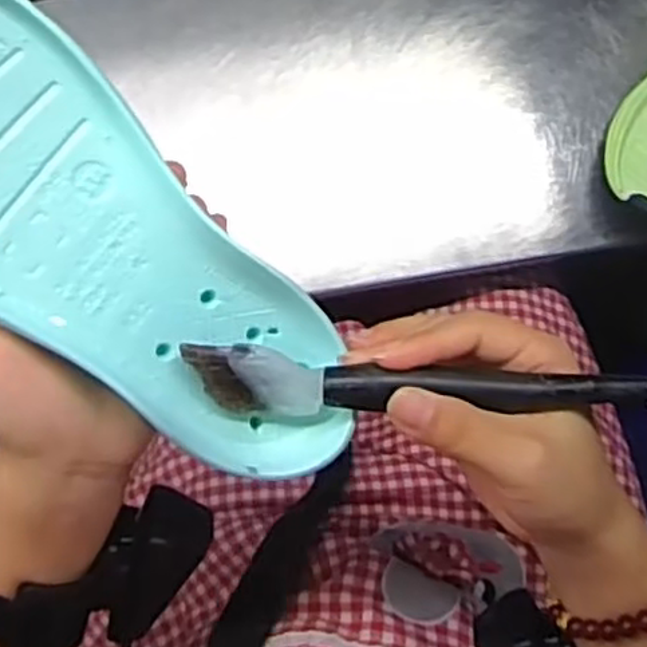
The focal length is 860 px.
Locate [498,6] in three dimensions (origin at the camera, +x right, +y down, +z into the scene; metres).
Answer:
(0.124, -0.224, 0.589)

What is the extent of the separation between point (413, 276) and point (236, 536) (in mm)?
204

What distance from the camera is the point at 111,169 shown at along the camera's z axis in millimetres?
309

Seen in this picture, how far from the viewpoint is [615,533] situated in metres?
0.337

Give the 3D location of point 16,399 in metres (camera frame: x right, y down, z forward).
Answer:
(-0.106, 0.026, 0.305)

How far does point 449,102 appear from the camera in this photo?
0.580 m

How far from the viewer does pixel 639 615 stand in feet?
1.152

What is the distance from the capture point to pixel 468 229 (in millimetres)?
580

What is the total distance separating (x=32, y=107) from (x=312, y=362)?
141mm

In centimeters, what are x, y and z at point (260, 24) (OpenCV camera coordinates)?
(-4.4, -20.9, 58.9)

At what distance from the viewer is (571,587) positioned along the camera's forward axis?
1.212 ft

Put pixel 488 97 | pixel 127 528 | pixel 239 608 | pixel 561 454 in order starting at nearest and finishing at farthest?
pixel 561 454 → pixel 127 528 → pixel 239 608 → pixel 488 97

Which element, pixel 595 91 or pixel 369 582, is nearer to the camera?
pixel 369 582

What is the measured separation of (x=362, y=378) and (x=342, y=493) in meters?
0.249

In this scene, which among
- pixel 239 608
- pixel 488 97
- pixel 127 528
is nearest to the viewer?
pixel 127 528

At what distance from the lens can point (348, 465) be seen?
55.6 centimetres

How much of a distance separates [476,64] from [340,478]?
0.967ft

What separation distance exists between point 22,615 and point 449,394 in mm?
182

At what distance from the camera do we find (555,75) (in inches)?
23.00

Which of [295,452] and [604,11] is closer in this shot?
[295,452]

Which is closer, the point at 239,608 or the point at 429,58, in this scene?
the point at 239,608

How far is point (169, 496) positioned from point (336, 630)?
131 millimetres

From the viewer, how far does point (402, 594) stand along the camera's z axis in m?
0.471
